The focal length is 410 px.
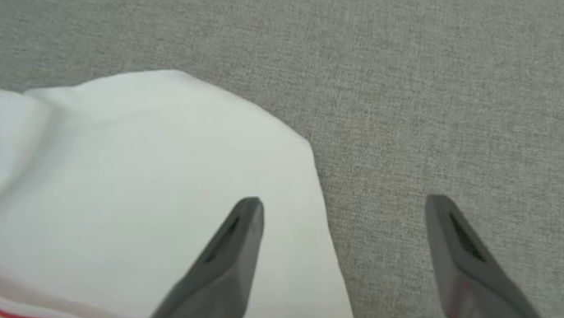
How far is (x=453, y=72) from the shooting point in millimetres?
176

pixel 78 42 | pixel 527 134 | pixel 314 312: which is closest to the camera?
pixel 314 312

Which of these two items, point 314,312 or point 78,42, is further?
point 78,42

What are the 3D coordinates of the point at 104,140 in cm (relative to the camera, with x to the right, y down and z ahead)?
(-6.9, -0.7, 16.6)

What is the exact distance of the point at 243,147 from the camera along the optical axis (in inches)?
6.31

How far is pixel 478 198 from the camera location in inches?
6.16

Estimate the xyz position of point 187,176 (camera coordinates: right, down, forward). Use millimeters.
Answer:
(-36, 7, 160)

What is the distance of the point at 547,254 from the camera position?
14.8cm

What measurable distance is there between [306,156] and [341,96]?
0.108 ft

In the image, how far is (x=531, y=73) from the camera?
0.175 metres

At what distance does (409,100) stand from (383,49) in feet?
0.092

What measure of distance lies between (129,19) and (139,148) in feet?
0.215

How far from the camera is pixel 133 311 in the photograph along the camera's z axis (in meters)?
0.147

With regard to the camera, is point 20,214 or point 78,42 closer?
point 20,214

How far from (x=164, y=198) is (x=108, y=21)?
89 millimetres

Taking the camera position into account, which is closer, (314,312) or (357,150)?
(314,312)

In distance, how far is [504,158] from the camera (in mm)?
161

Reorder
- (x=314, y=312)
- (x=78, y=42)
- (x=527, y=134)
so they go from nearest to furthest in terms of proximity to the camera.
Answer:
(x=314, y=312) < (x=527, y=134) < (x=78, y=42)

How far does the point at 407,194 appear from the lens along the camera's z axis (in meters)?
0.158

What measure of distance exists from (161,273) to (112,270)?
0.72 inches

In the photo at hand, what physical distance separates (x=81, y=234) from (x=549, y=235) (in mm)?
180

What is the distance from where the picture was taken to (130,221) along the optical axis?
15.8 centimetres

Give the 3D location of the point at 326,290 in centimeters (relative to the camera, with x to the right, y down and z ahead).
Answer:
(1.6, 4.8, 14.6)
